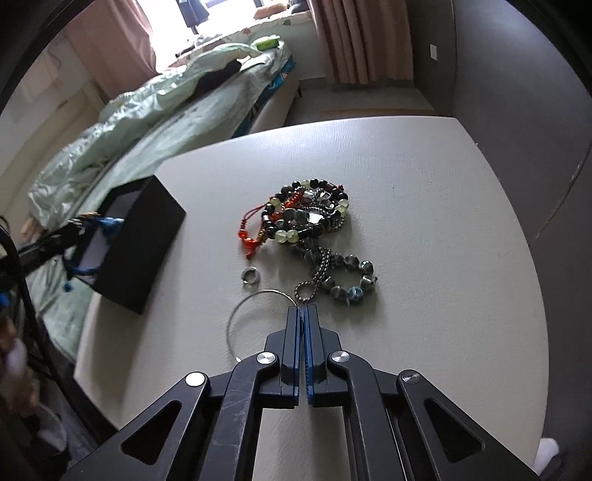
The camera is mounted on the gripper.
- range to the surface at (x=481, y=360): 0.085 metres
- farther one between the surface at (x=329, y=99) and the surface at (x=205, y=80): The surface at (x=329, y=99)
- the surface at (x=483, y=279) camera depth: 0.107 metres
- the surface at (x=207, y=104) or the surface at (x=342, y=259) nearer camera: The surface at (x=342, y=259)
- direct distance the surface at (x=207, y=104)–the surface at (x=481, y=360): 0.686 metres
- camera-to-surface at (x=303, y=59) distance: 1.154 metres
